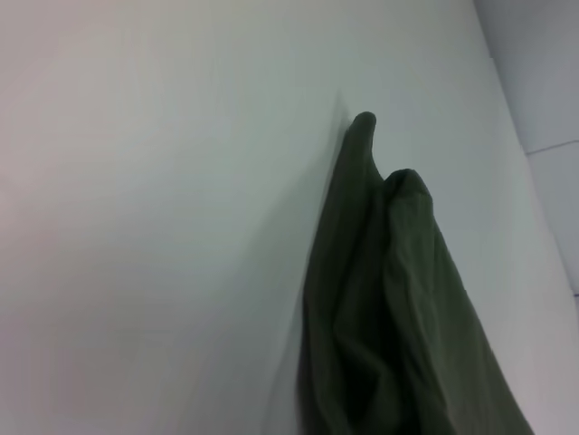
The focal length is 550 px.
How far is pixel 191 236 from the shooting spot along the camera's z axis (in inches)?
6.55

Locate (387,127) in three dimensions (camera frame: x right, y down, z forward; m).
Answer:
(0.067, -0.060, 0.354)

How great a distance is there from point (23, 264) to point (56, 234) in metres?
0.011

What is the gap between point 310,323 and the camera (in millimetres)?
213

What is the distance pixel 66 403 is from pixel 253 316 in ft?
0.247

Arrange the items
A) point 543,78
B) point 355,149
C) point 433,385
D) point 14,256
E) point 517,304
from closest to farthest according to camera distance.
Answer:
point 14,256
point 433,385
point 355,149
point 517,304
point 543,78

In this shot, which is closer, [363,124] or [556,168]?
[363,124]

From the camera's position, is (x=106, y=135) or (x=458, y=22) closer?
(x=106, y=135)

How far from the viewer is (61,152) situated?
5.23 inches

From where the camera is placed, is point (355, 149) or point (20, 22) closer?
point (20, 22)

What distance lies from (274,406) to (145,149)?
0.306 ft

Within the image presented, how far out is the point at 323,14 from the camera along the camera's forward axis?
30.2 centimetres

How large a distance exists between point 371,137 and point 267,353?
5.78 inches

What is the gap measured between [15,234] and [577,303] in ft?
3.937

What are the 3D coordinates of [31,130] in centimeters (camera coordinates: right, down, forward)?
(-5.7, -2.1, 12.7)

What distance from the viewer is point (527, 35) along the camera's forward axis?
829mm

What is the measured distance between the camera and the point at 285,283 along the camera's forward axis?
20.7 cm

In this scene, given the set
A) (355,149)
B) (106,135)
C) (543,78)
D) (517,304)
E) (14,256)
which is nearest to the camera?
(14,256)

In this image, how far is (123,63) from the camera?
0.517ft

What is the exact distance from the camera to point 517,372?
517 mm

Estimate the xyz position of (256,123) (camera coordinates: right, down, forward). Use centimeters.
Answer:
(-1.0, -3.8, 21.5)

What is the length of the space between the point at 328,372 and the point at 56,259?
116 mm

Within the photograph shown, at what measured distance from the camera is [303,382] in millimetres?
202
